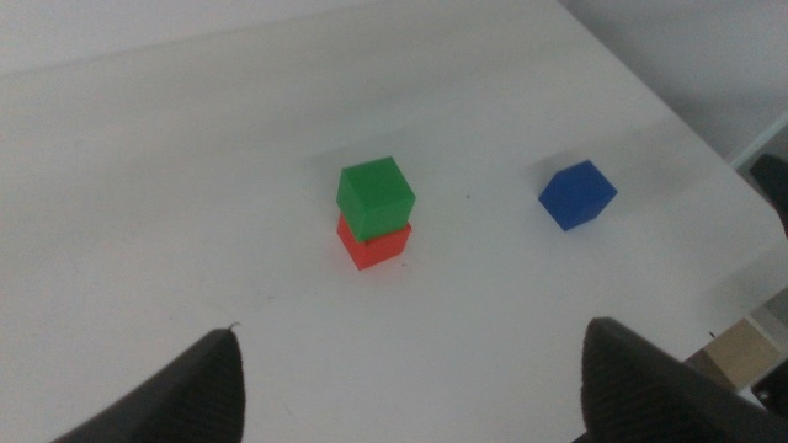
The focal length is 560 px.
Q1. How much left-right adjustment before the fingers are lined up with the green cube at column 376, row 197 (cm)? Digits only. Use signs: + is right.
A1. -1.9

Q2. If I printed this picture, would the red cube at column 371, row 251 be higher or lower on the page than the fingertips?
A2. higher

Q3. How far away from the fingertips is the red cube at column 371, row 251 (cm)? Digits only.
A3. 39.6

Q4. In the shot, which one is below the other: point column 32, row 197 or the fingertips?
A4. the fingertips

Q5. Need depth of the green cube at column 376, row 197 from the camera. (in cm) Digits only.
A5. 46.9

